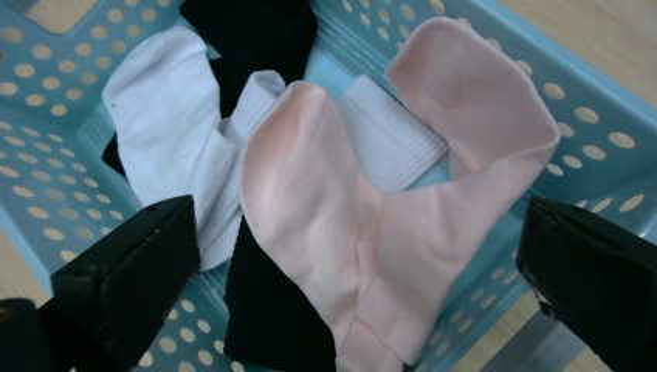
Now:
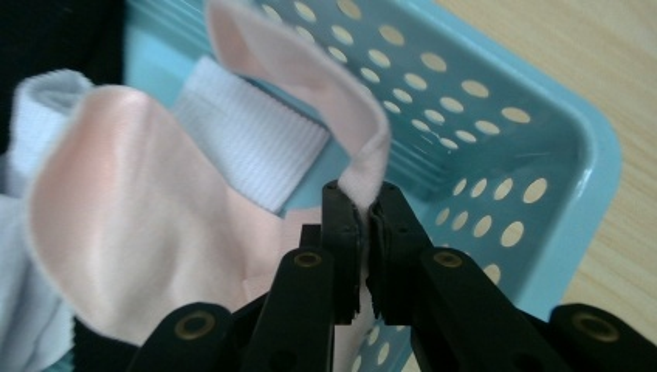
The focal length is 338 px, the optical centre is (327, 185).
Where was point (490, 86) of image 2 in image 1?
[599, 112]
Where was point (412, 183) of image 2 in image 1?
hidden
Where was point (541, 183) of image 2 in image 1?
[638, 198]
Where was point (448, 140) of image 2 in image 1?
[555, 166]
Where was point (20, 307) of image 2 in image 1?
[208, 219]
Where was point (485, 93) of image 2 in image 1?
[595, 119]
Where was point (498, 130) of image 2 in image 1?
[603, 155]
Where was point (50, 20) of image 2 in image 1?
[272, 38]
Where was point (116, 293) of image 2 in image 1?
[277, 220]
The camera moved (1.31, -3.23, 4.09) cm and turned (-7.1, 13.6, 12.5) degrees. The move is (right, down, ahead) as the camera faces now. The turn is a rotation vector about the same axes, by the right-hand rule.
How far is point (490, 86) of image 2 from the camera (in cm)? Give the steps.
Same point in image 1: (599, 112)
Lens distortion: small
With the camera's turn undone = (599, 112) rotated by (7.1, -13.6, -12.5) degrees = (472, 36)
Disparity in y = 36 - 86 = -50 px
Pixels from centre = 36 - 185 = -149 px
Depth = (focal length * move down - pixels from centre * move ahead) / disparity = (338 * (-3.23) - (-149) * 4.09) / (-50) = (-1091.74 - (-609.41)) / (-50) = -482.33 / (-50) = 9.6 cm
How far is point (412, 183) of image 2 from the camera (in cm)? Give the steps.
Same point in image 1: hidden, so can't triangulate
Estimated depth ~ 16.8 cm
